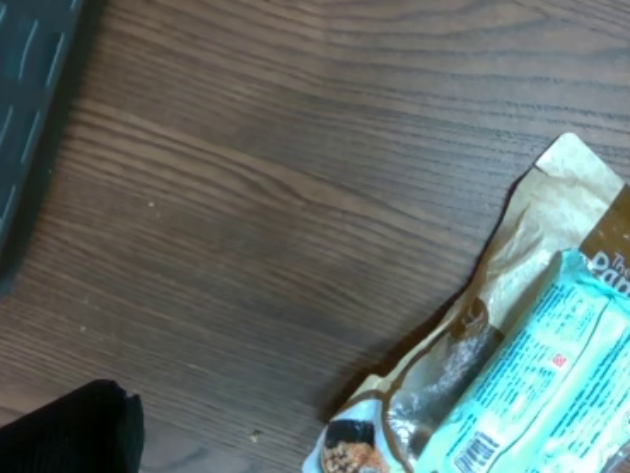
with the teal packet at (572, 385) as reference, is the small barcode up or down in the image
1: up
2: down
2
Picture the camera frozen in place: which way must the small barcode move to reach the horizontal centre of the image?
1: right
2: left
2
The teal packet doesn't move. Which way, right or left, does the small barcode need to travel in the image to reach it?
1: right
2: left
1
